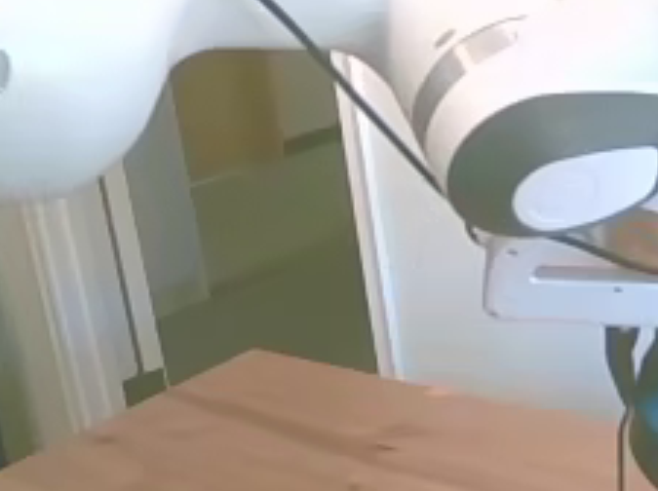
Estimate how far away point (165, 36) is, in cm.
44.6
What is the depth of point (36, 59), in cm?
38.9
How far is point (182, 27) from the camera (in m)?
0.491
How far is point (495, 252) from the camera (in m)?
0.635
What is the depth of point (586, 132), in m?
0.486
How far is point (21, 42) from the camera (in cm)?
38.6
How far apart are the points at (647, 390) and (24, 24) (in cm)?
47.0
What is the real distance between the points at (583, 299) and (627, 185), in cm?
15.6
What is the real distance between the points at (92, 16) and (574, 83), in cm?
20.1
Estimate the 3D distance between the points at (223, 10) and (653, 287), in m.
0.285
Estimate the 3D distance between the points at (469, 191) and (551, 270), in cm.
15.6
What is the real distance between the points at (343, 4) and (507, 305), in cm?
20.9
